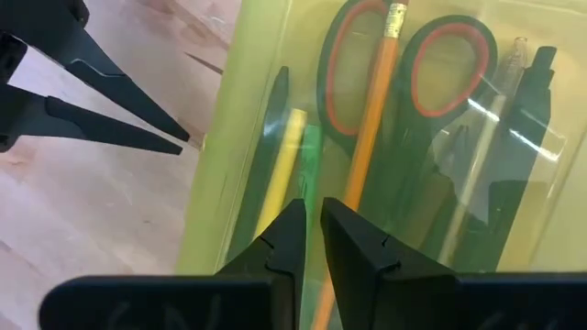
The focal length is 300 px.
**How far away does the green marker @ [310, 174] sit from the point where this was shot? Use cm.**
14.2 cm

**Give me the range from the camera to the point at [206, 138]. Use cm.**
16.5 cm

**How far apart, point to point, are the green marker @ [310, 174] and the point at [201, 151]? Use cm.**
6.5 cm

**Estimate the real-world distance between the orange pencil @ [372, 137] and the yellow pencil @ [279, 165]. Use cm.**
4.6 cm

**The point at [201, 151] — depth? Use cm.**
16.7 cm

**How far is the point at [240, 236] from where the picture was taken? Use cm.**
15.7 cm

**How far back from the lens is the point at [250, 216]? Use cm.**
15.5 cm

